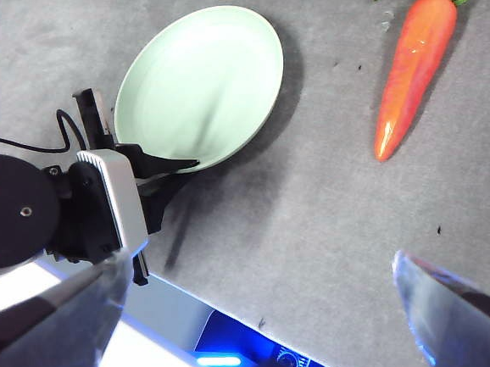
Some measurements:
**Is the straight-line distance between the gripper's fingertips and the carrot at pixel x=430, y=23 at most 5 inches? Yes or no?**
no

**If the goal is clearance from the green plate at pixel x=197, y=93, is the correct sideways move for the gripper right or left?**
right

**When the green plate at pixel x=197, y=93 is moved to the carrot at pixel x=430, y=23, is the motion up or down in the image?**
up

